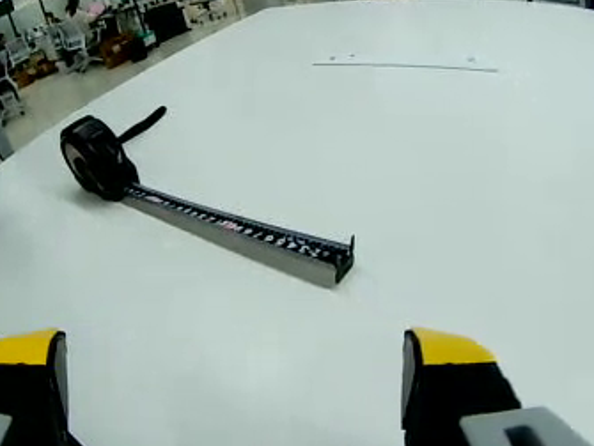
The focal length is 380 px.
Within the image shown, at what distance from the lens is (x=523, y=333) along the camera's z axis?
18.5cm

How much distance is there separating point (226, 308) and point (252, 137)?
0.233m

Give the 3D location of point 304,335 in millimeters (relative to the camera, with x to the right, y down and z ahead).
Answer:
(6, 67, 218)

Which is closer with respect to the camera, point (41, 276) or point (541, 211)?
point (541, 211)

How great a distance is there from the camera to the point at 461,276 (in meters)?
0.227

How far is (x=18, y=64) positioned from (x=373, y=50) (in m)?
6.097

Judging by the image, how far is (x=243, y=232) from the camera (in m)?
0.278

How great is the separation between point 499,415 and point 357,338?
0.123 meters

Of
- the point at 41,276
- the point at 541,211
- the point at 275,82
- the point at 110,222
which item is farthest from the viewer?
the point at 275,82

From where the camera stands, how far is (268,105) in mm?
474

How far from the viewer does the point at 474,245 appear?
244 mm

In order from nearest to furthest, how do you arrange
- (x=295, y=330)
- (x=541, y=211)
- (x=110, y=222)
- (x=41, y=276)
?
(x=295, y=330)
(x=541, y=211)
(x=41, y=276)
(x=110, y=222)

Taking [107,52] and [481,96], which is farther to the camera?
[107,52]

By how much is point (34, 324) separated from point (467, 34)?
29.91 inches

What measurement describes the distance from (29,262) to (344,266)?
0.295 m

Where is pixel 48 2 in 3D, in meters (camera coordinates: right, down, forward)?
(-3.874, -3.412, 4.203)

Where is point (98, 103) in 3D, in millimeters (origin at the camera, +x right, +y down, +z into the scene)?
(-396, -233, 648)

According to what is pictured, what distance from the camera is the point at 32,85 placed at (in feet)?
14.104

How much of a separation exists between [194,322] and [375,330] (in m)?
0.114

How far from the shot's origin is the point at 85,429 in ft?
0.575

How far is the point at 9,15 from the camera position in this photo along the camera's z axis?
12.726 ft

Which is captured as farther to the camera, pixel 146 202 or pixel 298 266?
pixel 146 202

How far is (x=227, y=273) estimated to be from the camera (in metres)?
0.265
